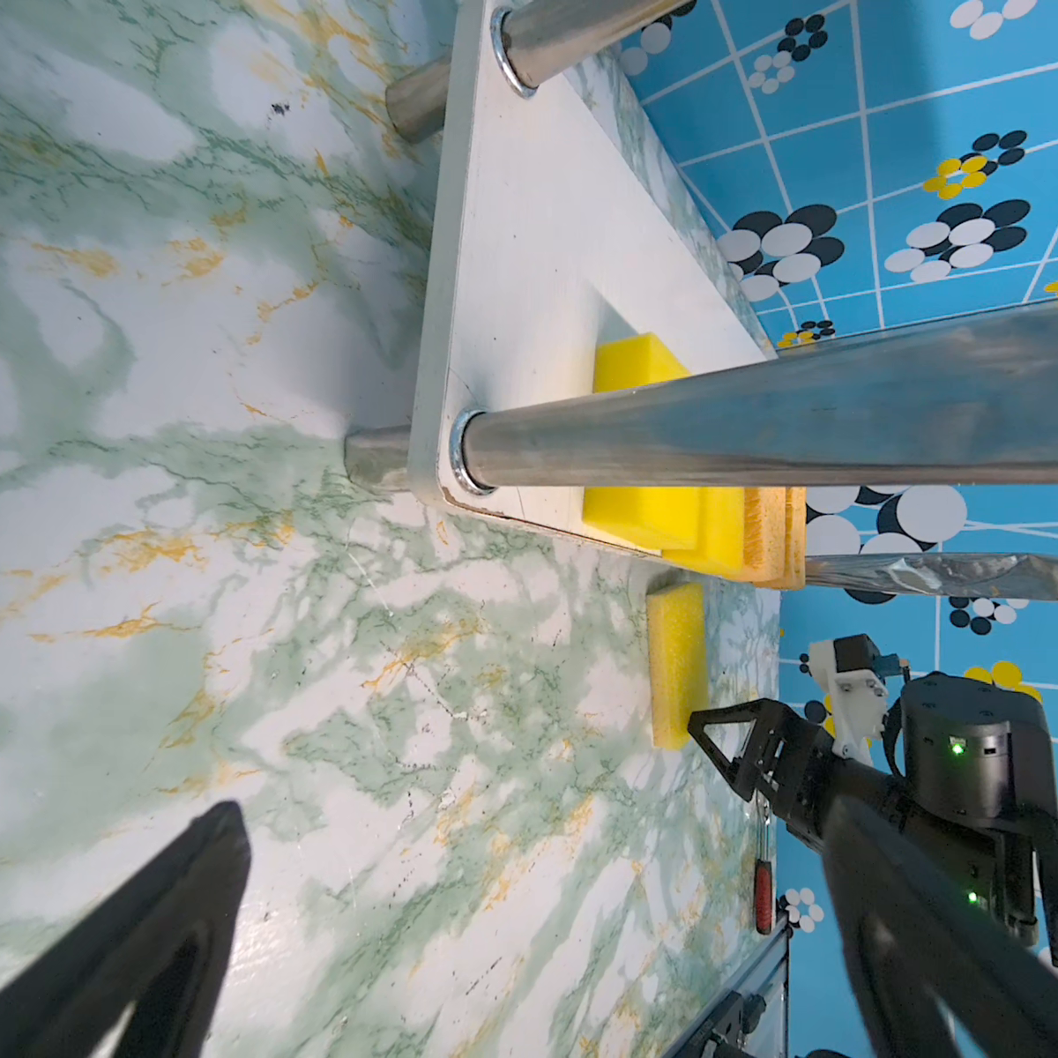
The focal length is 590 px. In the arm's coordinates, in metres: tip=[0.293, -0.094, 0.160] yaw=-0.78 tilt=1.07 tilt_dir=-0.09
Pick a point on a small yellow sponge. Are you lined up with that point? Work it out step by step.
Small yellow sponge: at (675, 604)
Going straight down, the gripper lands at: (121, 711)
Gap right in the picture ≈ 0.407 m
Gap up in the picture ≈ 0.013 m
Picture right, in the arm's axes = (cos(yaw), sin(yaw)) = (cos(-0.78), sin(-0.78)) = (0.711, -0.703)
Picture up, in the arm's axes = (-sin(yaw), cos(yaw)) = (0.703, 0.711)
Move = gap right * picture right + gap up * picture up = 0.407 * (0.711, -0.703) + 0.013 * (0.703, 0.711) = (0.299, -0.277) m
Goal = tip + move = (0.293, -0.094) + (0.299, -0.277) = (0.592, -0.371) m
Distance to move = sqrt(0.299^2 + (-0.277)^2) = 0.408 m
Lined up (within 0.02 m)? 0.408 >= 0.02, so no
